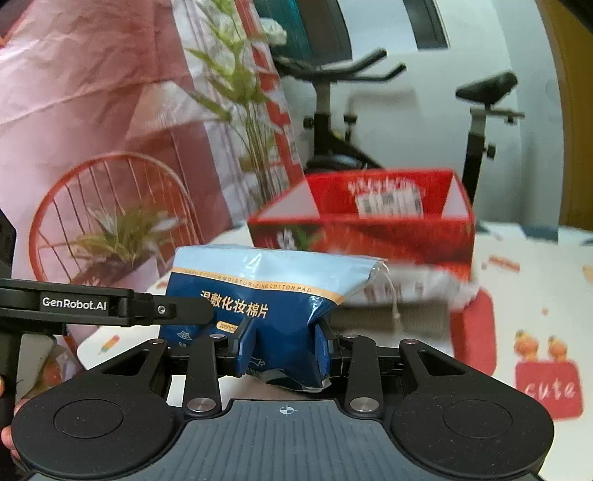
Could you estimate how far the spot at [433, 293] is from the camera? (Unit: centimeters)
Estimated at 22.7 cm.
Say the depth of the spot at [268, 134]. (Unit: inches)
About 32.4 in.
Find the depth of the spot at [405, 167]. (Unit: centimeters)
Depth: 110.4 cm.
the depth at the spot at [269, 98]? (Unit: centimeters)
The depth is 80.3 cm.
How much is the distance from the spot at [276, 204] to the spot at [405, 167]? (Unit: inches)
Straight line: 35.9 in.
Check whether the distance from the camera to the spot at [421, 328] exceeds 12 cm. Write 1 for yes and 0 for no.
1
